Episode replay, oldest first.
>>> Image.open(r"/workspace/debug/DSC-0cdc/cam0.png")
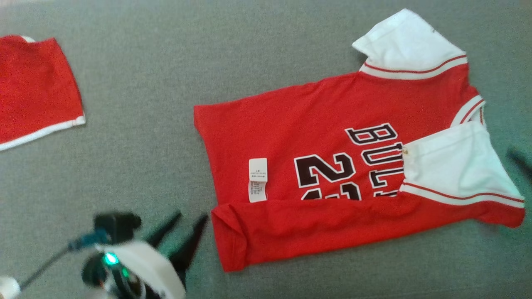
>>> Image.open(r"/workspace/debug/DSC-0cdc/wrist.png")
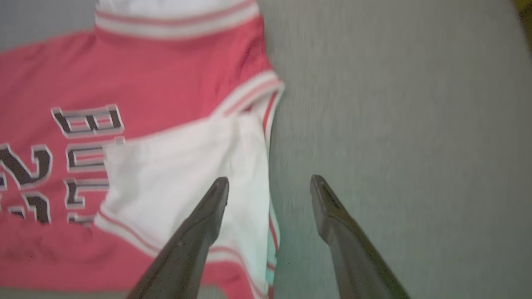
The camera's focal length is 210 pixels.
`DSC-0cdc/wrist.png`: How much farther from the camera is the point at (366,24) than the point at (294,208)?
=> 44 millimeters
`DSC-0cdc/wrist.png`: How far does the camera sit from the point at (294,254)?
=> 170 millimeters
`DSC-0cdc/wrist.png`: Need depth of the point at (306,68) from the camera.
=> 206 millimeters
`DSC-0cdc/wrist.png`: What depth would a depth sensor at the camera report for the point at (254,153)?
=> 181 millimeters
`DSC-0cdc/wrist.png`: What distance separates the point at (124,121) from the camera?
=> 200 millimeters
